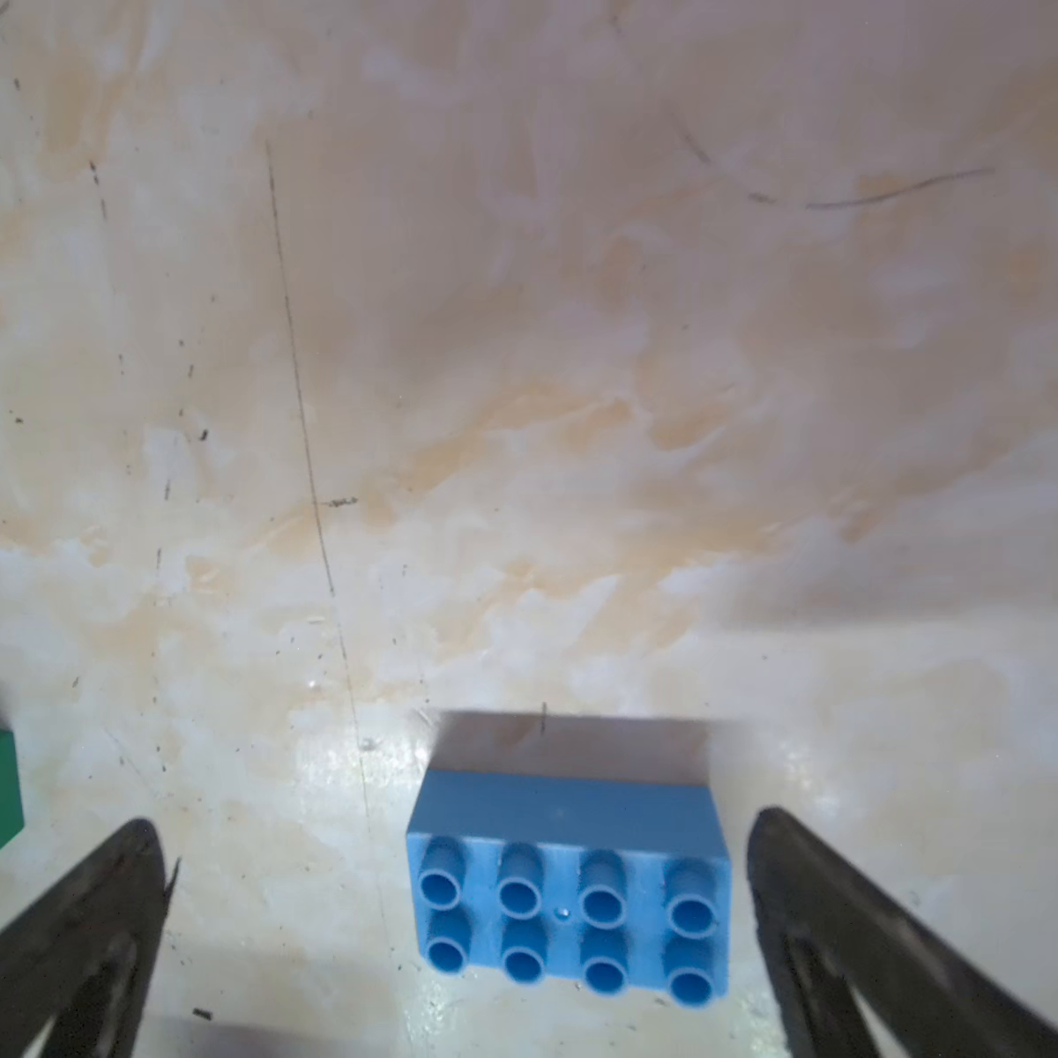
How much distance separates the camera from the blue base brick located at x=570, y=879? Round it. 5 inches
